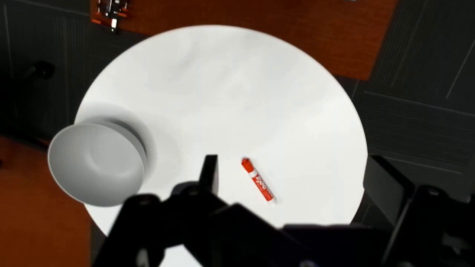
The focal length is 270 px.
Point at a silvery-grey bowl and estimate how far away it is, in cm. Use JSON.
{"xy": [97, 163], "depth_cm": 55.8}
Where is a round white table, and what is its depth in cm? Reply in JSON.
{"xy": [222, 74], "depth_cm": 48.3}
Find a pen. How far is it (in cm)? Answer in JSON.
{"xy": [258, 181], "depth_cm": 55.5}
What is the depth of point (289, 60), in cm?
47.4
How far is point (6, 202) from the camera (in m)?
1.47
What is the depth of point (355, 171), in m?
0.56
